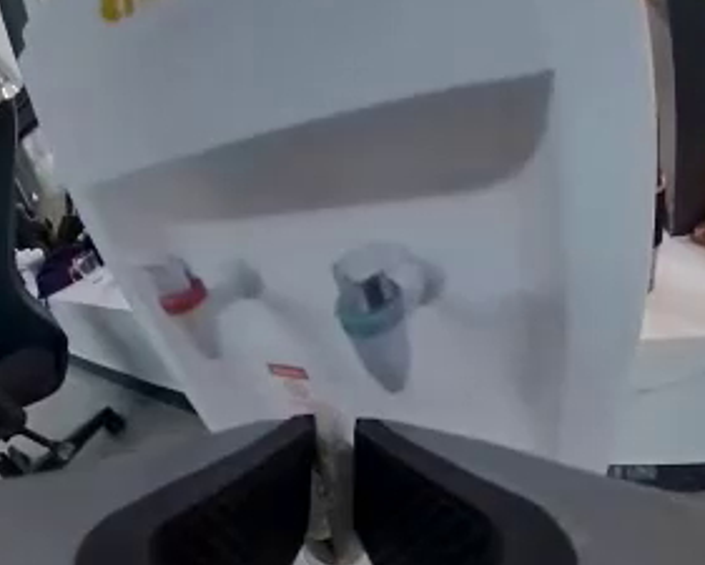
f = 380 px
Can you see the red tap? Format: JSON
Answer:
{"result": true}
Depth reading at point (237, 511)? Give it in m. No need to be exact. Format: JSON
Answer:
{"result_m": 0.07}
